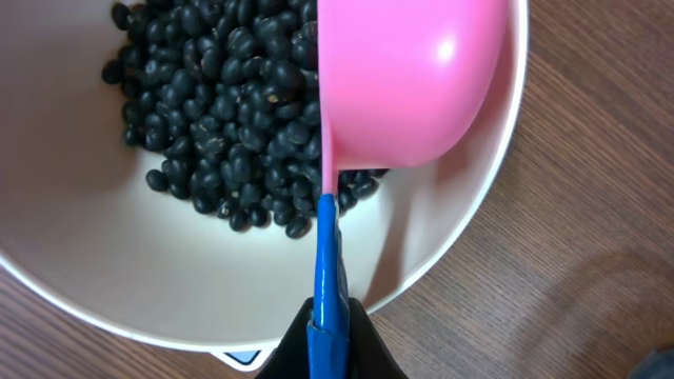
What's the depth of the point at (246, 347) in this frame? Tell me briefly. Answer: Around 10.1 centimeters.
What's the depth of the point at (643, 51) in this frame? Tell me briefly. Answer: Around 18.1 centimeters.
What's the depth of the point at (33, 74) in this frame? Tell me briefly. Answer: Around 12.0 centimeters.
What's the depth of the point at (117, 37) in this frame? Tell me briefly. Answer: Around 14.1 centimeters.
What's the depth of the point at (633, 233) in this frame? Tell me briefly. Answer: Around 19.6 centimeters.
What's the depth of the point at (347, 204) in this frame? Tell me briefly. Answer: Around 15.3 centimeters.
